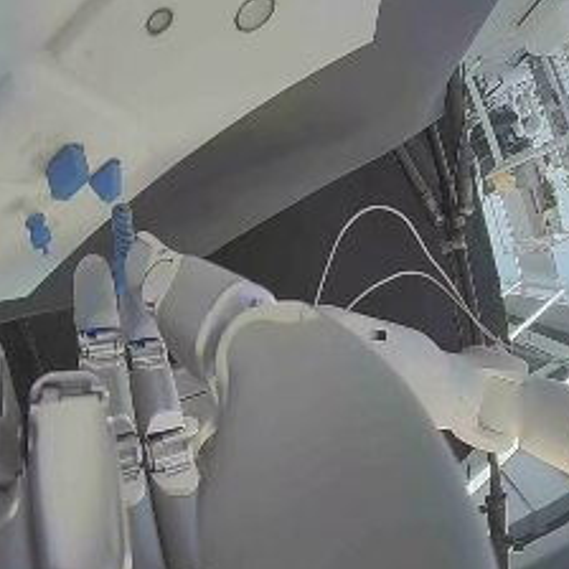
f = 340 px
Checking the spot at (400, 36) against the spot at (278, 69), the one with less depth is the spot at (278, 69).
The distance from the camera to the spot at (265, 184) is 48 cm.
A straight line from the spot at (455, 247) to the spot at (400, 36) would be 49 cm long.
